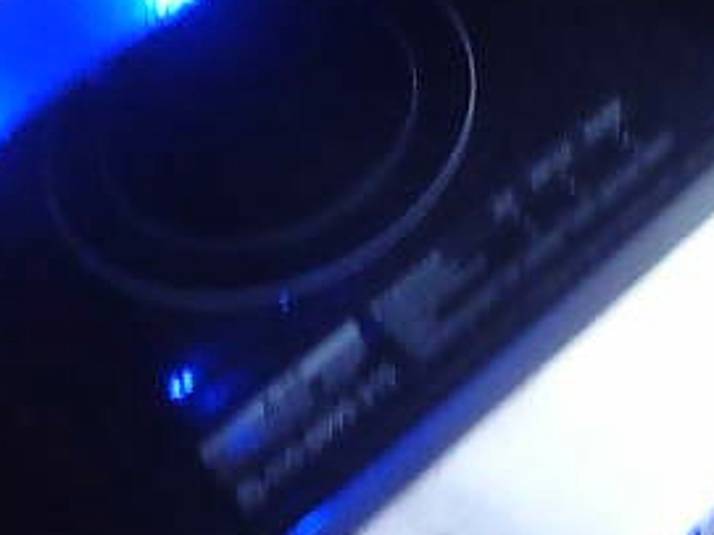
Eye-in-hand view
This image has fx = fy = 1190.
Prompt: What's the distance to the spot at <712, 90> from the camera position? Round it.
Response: approximately 16 inches

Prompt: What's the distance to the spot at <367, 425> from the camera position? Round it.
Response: approximately 15 inches

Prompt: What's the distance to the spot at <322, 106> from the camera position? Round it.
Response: approximately 17 inches

